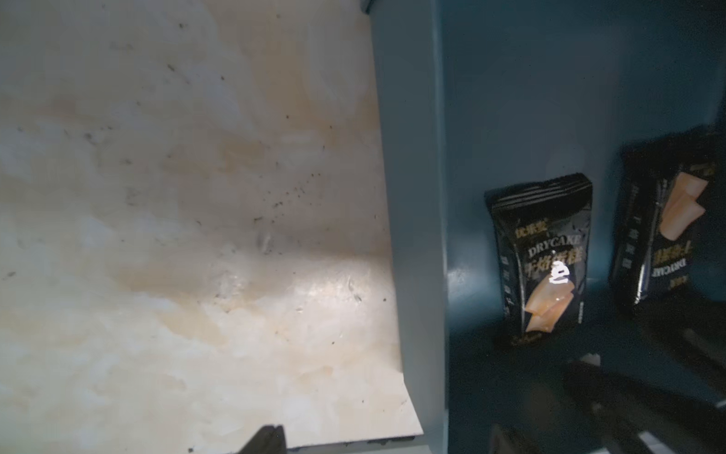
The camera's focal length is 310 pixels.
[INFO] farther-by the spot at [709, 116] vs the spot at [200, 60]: 1.8 in.
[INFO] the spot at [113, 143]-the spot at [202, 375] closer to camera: The spot at [113, 143].
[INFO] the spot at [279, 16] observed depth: 4.5 in.
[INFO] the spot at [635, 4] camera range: 5.4 in.
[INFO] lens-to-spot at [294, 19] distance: 4.6 in.
